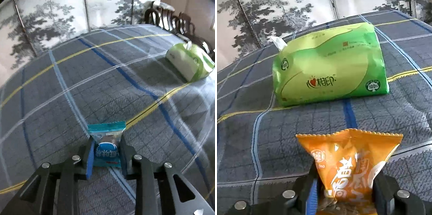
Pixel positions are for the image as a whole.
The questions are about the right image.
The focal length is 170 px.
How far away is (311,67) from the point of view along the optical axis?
16.8 centimetres

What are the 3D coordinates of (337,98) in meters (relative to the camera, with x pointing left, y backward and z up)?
(-0.015, -0.182, 0.010)

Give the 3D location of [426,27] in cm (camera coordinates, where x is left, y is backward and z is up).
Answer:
(-21.8, -28.3, 18.6)

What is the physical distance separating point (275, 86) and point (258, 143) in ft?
0.223

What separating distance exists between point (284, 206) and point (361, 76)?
13.1cm

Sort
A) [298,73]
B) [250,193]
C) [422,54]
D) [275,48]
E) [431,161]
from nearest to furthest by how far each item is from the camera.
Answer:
[431,161]
[250,193]
[298,73]
[422,54]
[275,48]

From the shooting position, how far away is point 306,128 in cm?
15.2

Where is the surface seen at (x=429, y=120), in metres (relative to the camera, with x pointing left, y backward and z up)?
(-0.091, -0.122, -0.010)

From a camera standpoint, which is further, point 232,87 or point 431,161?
point 232,87

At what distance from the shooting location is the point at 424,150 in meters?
0.111

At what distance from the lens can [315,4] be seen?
0.832m

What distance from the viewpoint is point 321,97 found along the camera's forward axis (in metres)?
0.181

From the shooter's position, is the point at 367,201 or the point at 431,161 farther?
the point at 431,161

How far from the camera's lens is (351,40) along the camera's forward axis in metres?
0.156

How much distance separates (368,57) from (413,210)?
131mm

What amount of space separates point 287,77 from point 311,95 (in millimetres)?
35

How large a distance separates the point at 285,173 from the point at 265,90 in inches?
6.68

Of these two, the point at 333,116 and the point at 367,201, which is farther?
the point at 333,116

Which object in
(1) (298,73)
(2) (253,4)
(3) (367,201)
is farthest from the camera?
(2) (253,4)

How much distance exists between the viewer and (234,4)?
71.0 cm

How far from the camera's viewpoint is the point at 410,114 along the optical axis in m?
0.131

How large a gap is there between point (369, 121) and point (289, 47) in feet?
0.421

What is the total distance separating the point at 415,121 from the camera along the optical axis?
125mm
